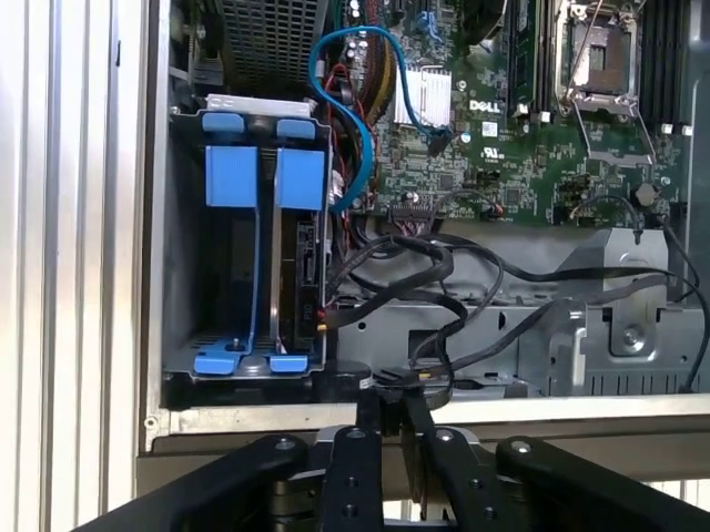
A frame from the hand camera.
- Let me know the depth of the point seen at [302, 265]. In cm, please. No need to be exact.
- ~20 cm
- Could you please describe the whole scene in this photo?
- The photo looks down into an open metal computer case with a green circuit board at the top right and a bay holding blue plastic parts on the left. Black cables run across the middle of the case, and a blue cable curves near the top. A black gripper reaches in from the bottom edge, and ridged, pale metal runs down the left side.
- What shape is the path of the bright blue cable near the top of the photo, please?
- A curved loop, like a hook
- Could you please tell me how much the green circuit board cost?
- I'm sorry, but I can't tell its price from the photo.
- Report the point-to-point distance between the spot at [368, 164] and the point seen at [302, 265]. In cm, please. No need to be exact.
- ~7 cm
